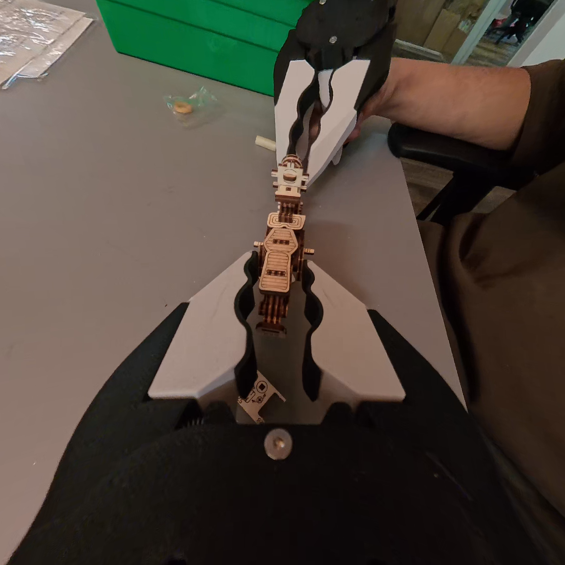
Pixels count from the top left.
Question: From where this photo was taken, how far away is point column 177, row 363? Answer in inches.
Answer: 2.8 inches

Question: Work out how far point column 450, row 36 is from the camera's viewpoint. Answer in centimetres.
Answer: 292.4 centimetres

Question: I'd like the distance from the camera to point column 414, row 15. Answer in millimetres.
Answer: 2864 millimetres

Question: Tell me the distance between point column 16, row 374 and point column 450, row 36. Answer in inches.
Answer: 185.9 inches

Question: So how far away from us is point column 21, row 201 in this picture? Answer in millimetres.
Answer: 186 millimetres

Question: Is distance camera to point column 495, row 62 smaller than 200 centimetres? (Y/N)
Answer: N

